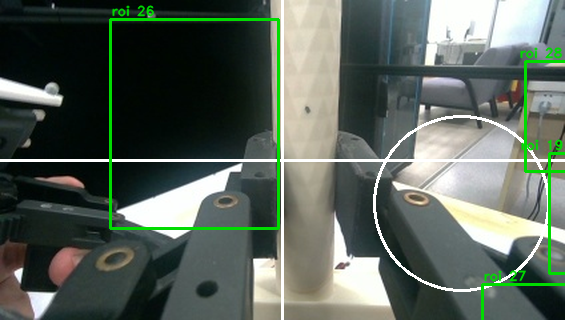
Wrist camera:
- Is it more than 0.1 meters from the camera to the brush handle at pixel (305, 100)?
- no
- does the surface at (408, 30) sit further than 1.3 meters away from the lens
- yes
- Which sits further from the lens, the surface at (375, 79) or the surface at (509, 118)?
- the surface at (509, 118)
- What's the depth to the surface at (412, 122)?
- 1.95 meters
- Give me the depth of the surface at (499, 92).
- 3.08 meters
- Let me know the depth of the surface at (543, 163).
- 1.20 meters
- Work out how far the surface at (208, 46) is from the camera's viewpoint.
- 1.14 meters
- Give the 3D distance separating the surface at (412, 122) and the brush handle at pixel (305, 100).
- 2.07 meters
